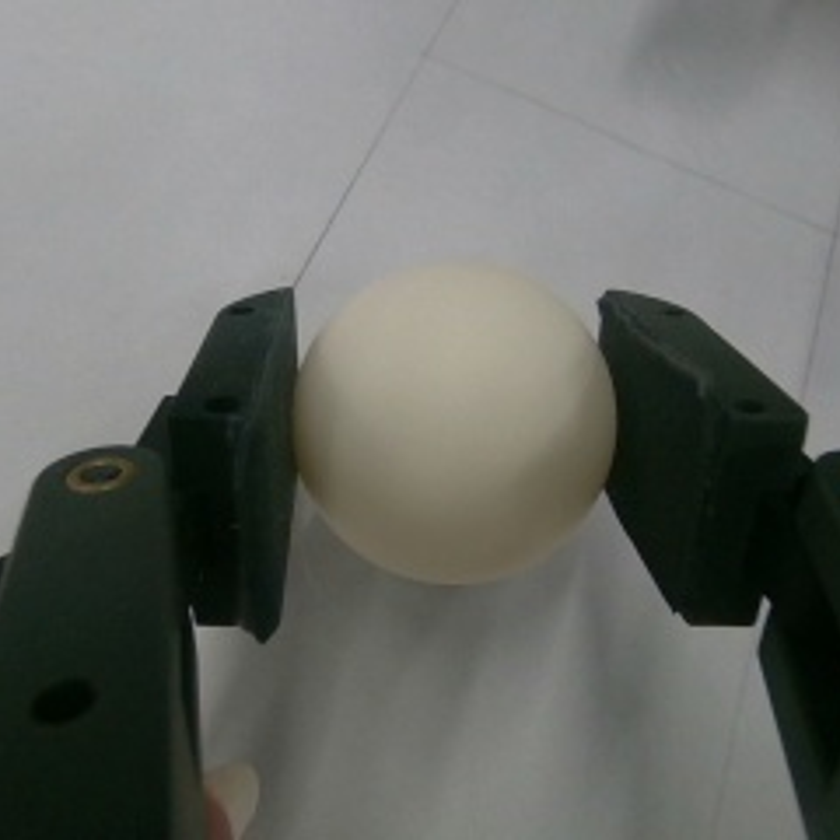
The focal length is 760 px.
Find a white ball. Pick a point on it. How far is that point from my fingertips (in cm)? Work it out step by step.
Where the fingertips would meet: pixel (432, 387), depth ≈ 10.8 cm
White ball: pixel (453, 383), depth ≈ 7.3 cm
Forward = object depth - fingertip depth = 7.3 - 10.8 = -3.5 cm
Right of the fingertips ≈ 0.1 cm
Down from the fingertips ≈ 0.1 cm
Straight-line distance = sqrt(forward^2 + right^2 + down^2) = sqrt((-3.5)^2 + 0.1^2 + 0.1^2) = 3.5 cm
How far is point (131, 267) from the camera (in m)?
0.130
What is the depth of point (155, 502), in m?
0.064
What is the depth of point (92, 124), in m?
0.140
